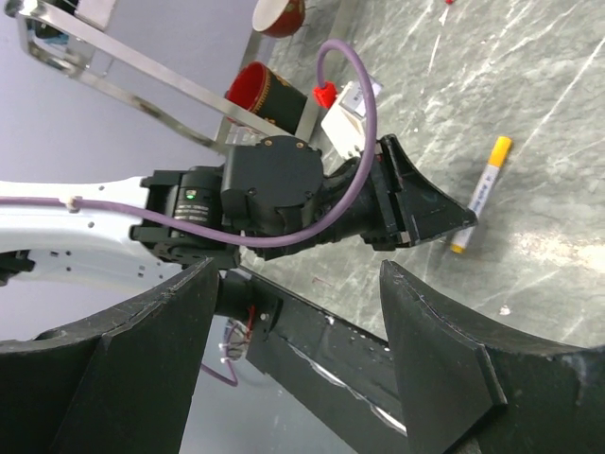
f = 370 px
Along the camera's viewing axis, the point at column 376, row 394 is forty centimetres out.
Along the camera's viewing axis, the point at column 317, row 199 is twenty-five centimetres out.
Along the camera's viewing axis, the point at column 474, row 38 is forty-four centimetres out.
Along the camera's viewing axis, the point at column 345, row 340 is forty-six centimetres out.
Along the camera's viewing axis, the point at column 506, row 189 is thirty-six centimetres out.
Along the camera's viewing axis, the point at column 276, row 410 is fifty-two centimetres out.
